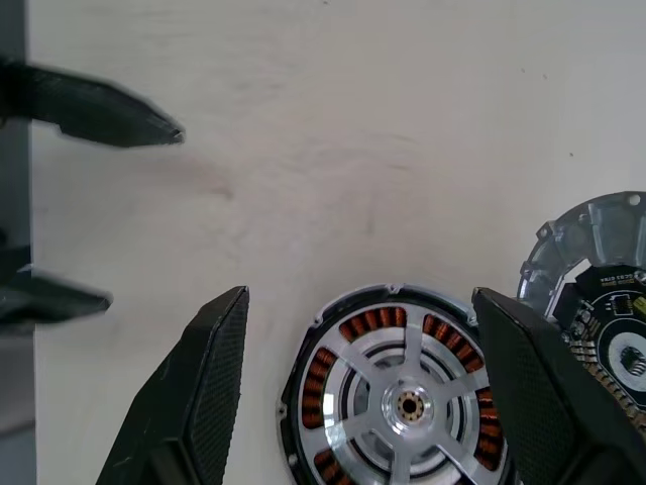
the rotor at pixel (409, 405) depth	14.1 cm
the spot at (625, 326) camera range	11.7 cm
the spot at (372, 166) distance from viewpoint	21.9 cm
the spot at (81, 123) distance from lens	15.5 cm
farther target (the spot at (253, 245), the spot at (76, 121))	the spot at (253, 245)
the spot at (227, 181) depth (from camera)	20.3 cm
